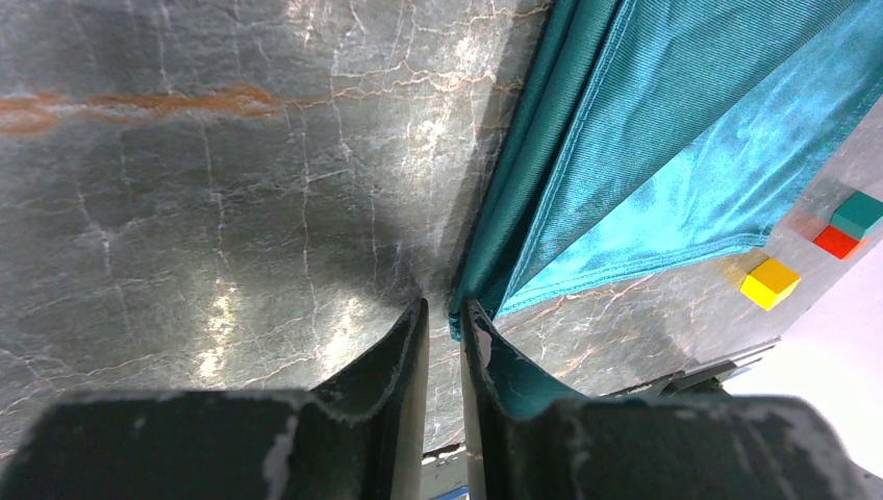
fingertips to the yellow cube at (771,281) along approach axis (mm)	118
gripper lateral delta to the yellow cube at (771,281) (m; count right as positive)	0.250
